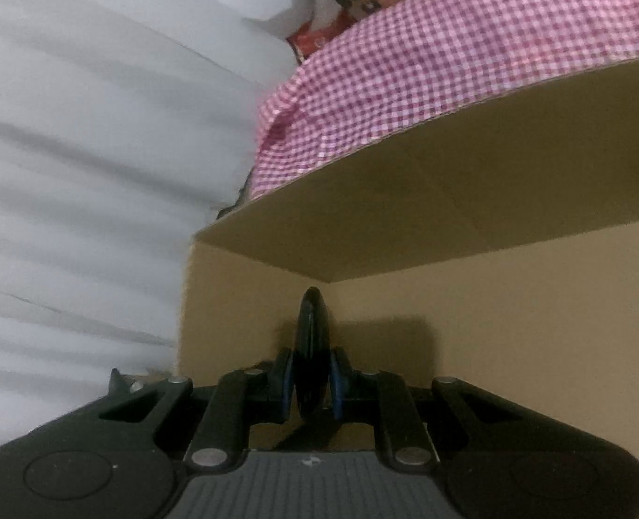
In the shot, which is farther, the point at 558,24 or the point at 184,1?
the point at 184,1

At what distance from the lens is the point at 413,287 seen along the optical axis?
188 mm

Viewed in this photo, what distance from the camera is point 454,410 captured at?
0.069 m

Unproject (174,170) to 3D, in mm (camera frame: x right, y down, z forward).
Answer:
(-464, -289, 1030)

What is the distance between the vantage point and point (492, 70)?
6.83 inches

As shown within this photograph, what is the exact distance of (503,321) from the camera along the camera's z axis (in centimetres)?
14.9

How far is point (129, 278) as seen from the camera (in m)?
0.940

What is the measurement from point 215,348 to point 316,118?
0.193m

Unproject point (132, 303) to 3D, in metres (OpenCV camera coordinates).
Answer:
(-0.558, 0.127, 0.931)

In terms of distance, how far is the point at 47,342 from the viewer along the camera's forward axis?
2.304ft

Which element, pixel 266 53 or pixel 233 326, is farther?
pixel 266 53

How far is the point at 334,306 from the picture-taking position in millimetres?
220

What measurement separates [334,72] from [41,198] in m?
0.929

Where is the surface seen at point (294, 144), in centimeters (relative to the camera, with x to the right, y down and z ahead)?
(-2.1, -9.7, 28.2)

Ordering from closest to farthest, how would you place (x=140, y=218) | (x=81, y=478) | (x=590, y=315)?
(x=81, y=478), (x=590, y=315), (x=140, y=218)

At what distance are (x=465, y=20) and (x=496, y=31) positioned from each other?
21mm

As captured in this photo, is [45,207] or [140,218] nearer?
[45,207]

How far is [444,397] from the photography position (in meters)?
0.074

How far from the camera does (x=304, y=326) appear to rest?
126mm

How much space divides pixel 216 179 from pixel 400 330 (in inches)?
42.56

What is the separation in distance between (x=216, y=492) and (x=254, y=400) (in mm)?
38

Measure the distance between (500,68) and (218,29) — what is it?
1.116 meters

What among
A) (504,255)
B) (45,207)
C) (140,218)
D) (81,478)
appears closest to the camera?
(81,478)
